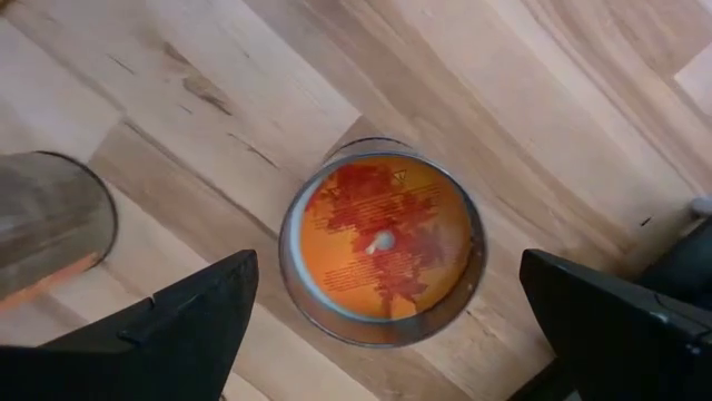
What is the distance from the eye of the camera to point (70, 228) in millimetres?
186

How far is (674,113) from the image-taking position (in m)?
0.20

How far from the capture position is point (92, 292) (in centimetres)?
23.3

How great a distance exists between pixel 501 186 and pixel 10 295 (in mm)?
248

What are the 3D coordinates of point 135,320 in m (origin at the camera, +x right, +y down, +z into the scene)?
(-0.041, 0.021, 0.063)

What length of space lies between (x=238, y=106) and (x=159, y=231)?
0.09 meters

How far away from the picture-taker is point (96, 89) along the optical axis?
0.20 meters

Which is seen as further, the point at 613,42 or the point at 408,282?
the point at 613,42

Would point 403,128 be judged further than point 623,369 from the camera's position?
Yes

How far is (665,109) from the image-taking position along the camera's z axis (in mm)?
202

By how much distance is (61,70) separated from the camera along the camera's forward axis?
201 mm

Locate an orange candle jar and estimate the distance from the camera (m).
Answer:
(382,245), 0.148 m

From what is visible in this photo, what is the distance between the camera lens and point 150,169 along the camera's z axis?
214 millimetres

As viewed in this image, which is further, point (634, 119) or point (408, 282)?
point (634, 119)

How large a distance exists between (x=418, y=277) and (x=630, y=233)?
0.515 ft

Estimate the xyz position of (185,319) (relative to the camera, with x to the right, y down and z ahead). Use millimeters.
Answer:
(-34, 23, 69)

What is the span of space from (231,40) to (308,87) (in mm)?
49

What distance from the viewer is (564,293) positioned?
0.09m
